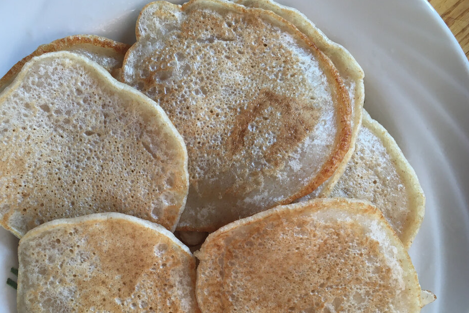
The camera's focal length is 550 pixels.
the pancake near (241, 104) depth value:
23.7 centimeters
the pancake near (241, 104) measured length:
10.3 centimeters
